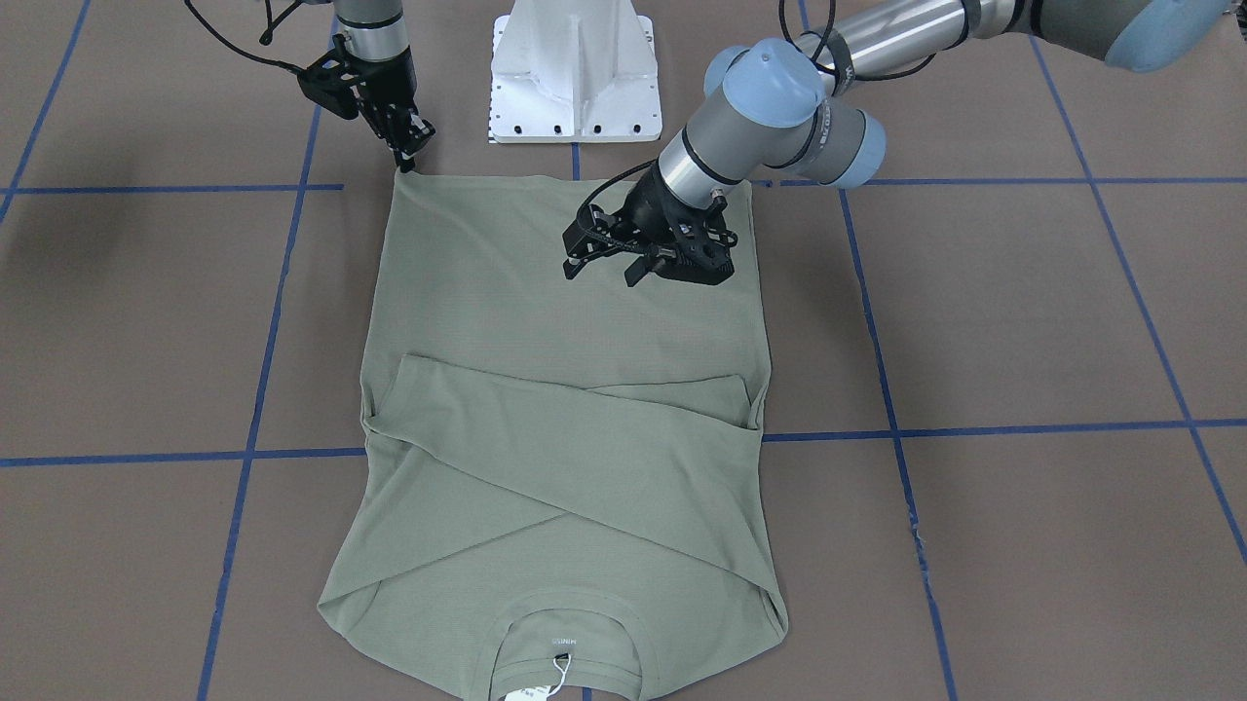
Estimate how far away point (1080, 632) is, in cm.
76.7
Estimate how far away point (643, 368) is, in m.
0.88
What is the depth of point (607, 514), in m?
0.79
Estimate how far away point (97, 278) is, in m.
0.90
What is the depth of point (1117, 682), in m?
0.75
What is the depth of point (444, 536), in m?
0.78
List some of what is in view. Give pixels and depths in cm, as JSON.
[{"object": "white shirt price tag", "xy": [533, 692], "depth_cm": 71.5}]
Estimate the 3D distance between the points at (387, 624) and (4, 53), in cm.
110.4
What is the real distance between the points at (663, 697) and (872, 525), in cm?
31.6
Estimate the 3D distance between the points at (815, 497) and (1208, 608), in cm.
46.6
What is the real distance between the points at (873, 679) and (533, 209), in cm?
73.4
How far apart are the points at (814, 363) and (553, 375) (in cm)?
34.5
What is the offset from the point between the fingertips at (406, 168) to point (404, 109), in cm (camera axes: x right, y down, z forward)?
3.4, -4.5, -11.1
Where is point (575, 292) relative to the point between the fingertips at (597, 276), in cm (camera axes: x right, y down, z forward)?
-3.6, 0.8, 12.7
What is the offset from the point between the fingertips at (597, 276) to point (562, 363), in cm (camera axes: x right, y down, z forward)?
-4.9, 10.4, 8.6
